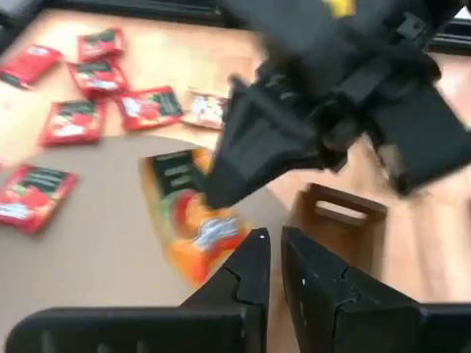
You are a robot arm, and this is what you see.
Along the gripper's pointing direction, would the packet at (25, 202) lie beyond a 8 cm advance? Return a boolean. True
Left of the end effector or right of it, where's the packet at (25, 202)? left
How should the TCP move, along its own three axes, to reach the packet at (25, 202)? Left by 22.2 cm, down by 7.0 cm and forward by 18.3 cm
